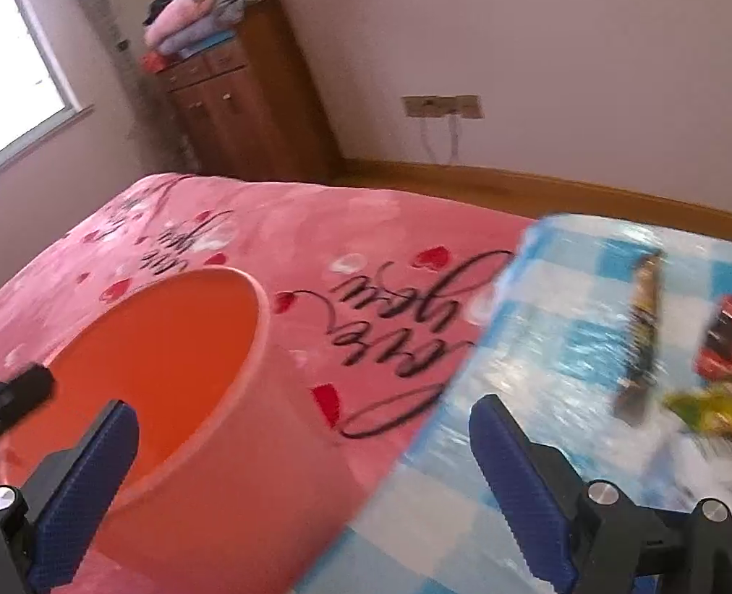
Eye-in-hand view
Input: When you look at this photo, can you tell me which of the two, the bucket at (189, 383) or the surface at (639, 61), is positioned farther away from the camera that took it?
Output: The surface at (639, 61) is further away.
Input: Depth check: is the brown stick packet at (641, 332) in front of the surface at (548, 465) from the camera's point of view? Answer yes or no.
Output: No
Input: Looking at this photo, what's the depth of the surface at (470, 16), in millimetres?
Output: Its depth is about 1246 millimetres.
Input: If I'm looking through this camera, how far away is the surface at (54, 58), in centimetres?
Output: 185.9 centimetres or so.
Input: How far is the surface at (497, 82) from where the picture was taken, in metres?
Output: It's roughly 1.370 metres from the lens.
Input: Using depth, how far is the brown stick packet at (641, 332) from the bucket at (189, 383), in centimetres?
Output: Straight line: 36.1 centimetres.
